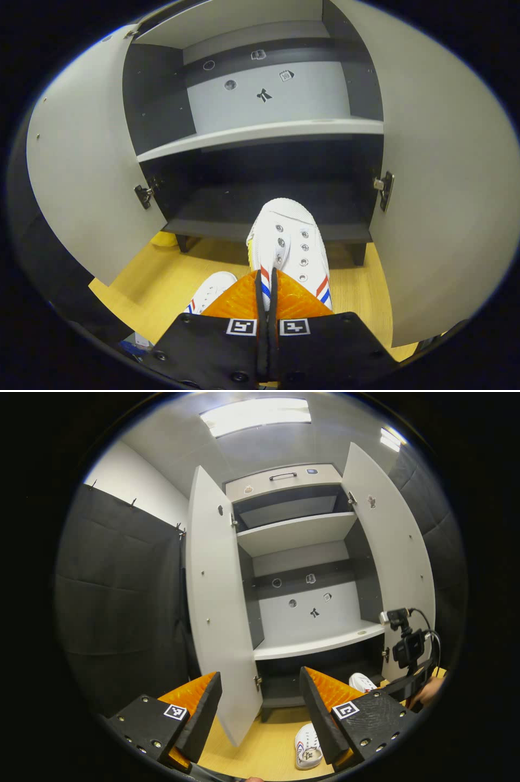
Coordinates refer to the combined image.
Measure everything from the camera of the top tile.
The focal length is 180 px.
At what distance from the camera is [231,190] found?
0.494 m

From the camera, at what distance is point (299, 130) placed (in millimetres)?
204

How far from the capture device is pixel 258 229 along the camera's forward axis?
0.521ft

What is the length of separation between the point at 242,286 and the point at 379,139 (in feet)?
0.854

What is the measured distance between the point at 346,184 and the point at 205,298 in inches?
17.65

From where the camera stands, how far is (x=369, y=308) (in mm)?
201

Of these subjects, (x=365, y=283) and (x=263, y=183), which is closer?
(x=365, y=283)

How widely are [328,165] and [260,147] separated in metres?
0.204

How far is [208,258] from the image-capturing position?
0.402m

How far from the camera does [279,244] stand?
148 mm

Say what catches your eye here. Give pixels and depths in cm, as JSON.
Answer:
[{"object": "light shelf", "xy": [265, 132], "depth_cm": 21.7}, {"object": "white shoe", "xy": [287, 238], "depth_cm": 15.6}]

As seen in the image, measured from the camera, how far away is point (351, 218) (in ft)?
0.961

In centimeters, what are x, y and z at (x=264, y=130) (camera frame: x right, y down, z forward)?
(0.5, -9.6, 21.6)

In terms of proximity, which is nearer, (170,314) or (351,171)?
(170,314)

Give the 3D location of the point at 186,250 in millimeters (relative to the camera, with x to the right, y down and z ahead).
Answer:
(-203, 173, 429)

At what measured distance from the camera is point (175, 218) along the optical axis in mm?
396

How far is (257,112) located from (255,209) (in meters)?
0.317

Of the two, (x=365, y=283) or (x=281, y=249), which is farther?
(x=365, y=283)
